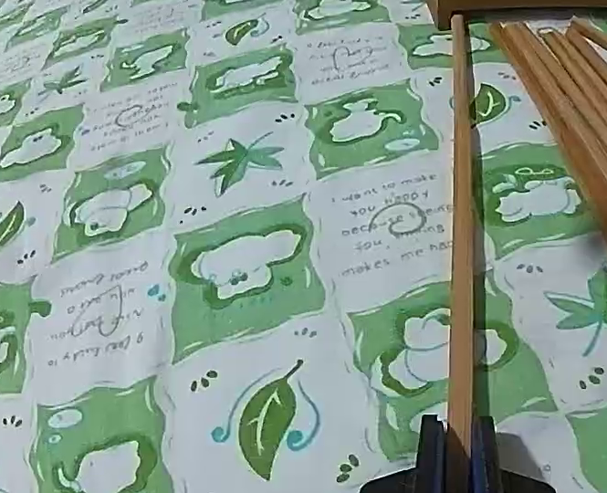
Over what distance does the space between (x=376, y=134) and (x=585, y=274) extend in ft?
0.282

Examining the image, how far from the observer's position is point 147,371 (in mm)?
147

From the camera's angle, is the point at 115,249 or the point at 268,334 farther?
the point at 115,249

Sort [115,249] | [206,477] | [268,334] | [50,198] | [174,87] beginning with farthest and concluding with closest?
[174,87]
[50,198]
[115,249]
[268,334]
[206,477]

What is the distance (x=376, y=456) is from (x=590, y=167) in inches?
4.51

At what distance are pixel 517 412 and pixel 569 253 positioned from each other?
0.172 ft

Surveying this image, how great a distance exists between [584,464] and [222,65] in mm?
208

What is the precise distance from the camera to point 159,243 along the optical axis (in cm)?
17.6

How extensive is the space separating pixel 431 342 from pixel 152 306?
80 mm

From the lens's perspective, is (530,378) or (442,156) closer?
(530,378)

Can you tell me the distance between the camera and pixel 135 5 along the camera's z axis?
0.306m

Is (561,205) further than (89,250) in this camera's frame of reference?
No

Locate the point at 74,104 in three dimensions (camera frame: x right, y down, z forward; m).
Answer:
(-0.110, -0.066, 0.243)

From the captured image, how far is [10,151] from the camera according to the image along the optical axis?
0.232 metres

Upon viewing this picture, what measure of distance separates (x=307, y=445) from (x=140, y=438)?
4.4cm

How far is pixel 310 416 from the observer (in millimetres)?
130

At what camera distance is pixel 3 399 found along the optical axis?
149mm

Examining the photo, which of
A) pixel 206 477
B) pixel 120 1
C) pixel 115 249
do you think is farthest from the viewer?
pixel 120 1

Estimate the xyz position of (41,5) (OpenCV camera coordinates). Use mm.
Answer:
(-201, -172, 353)

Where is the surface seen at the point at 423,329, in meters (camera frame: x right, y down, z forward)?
(0.030, 0.021, 0.140)

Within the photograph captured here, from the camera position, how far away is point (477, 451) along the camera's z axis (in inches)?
4.03

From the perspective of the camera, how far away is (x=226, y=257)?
0.166m

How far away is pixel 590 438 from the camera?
113 millimetres
